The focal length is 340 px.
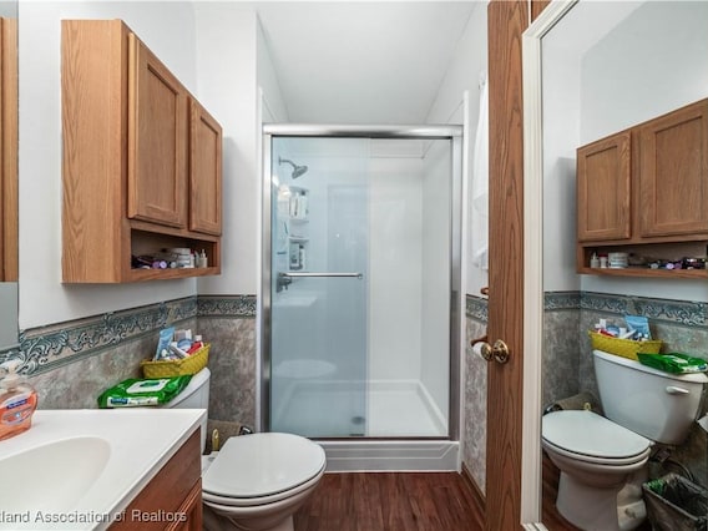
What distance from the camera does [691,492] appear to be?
487mm

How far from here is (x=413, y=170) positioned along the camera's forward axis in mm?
2784

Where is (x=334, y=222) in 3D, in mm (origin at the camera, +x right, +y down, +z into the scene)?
(-119, -269, 2125)

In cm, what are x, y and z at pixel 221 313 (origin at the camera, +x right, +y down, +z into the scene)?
(-71, 26, 183)

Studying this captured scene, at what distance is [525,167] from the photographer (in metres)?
0.82

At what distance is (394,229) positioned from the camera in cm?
279

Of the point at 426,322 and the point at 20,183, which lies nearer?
the point at 20,183

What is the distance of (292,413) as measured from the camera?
2.08 meters

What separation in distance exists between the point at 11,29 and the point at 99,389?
3.34ft

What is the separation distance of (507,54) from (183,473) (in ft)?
4.31

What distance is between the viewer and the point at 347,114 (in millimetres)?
2932

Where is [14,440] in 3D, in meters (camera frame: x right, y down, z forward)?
(-0.72, 0.37, 0.73)

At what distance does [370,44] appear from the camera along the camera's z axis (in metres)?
2.00

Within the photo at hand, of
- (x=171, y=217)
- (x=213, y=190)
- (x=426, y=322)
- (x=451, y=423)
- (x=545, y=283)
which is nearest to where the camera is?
(x=545, y=283)

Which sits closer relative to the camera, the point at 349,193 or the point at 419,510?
the point at 419,510

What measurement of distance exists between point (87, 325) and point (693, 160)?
58.5 inches

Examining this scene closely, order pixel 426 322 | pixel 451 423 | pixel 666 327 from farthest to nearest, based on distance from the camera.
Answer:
pixel 426 322 > pixel 451 423 > pixel 666 327

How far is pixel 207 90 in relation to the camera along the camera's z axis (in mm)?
1811

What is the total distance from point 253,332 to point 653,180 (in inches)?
67.9

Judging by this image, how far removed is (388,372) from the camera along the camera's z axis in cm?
296

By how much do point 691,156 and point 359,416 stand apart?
6.70ft

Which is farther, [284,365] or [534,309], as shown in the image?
[284,365]

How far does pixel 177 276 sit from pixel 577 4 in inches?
55.0
